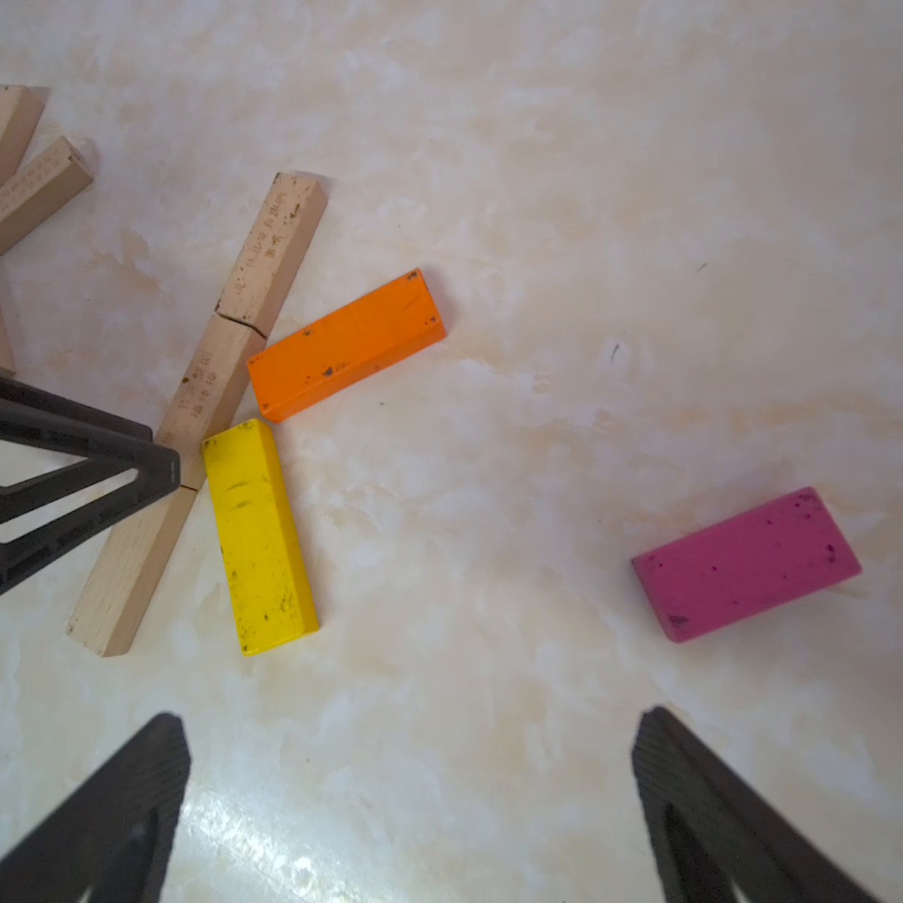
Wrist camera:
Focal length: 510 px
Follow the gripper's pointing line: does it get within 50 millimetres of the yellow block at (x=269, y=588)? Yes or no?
no

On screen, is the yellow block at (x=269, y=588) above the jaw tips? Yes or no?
Yes.

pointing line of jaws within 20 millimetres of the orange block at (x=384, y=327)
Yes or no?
no

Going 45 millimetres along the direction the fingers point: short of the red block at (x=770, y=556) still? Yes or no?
yes

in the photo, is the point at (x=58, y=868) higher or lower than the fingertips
The point at (x=58, y=868) is lower in the photo.

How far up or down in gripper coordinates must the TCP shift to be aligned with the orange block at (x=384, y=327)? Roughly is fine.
The gripper should go 34 millimetres up.

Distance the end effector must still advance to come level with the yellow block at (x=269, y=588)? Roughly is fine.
Looks like 99 millimetres.

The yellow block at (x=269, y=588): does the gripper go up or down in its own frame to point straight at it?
Shift down.

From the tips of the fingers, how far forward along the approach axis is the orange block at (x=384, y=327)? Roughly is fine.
About 159 millimetres.

